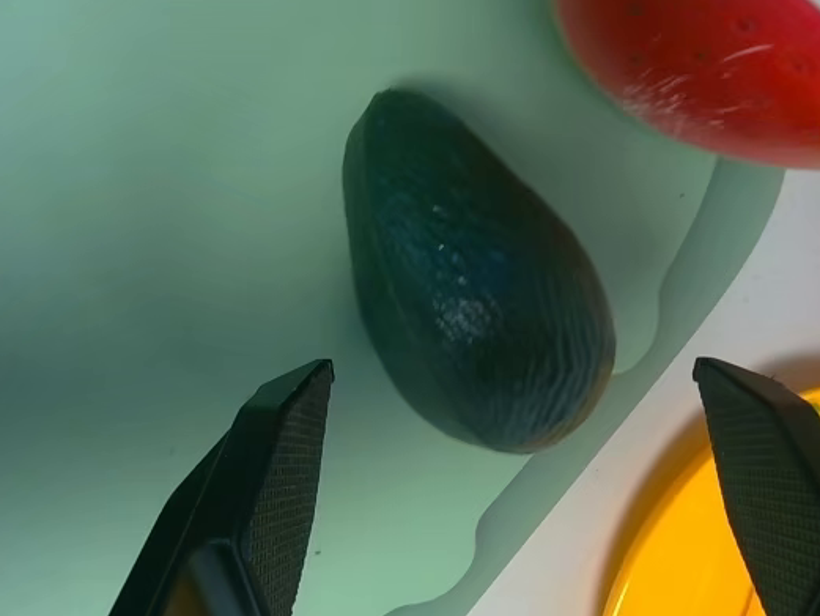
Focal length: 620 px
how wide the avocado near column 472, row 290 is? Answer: 6.2 cm
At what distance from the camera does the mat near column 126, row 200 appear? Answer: 14.9 cm
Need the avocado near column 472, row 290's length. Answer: 9.1 cm
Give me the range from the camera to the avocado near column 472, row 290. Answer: 14.8 cm
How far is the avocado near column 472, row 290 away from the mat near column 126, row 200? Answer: 8.6 cm
